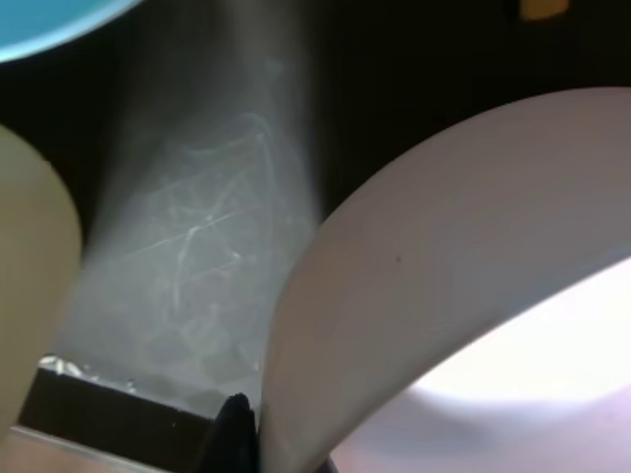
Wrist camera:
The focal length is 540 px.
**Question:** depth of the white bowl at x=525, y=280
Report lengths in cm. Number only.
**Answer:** 6.0

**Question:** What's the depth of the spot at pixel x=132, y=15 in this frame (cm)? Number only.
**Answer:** 10.5

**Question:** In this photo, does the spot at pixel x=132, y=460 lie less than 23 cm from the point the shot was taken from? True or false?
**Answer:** true

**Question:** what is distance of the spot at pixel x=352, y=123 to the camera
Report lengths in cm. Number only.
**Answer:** 11.7

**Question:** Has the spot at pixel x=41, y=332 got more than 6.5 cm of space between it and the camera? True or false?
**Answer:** true

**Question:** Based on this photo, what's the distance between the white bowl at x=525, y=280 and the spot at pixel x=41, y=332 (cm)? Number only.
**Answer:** 9.1

